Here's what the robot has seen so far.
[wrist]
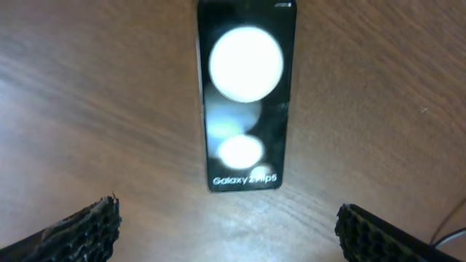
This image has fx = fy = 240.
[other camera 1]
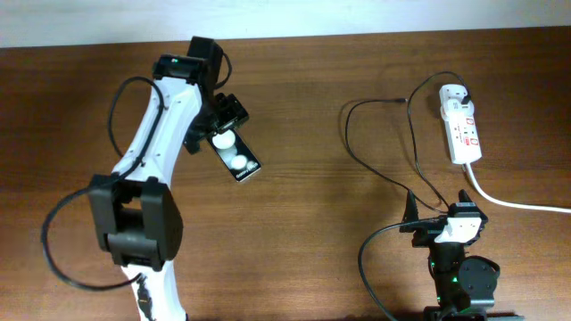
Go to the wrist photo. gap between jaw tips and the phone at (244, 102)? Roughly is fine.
0.11m
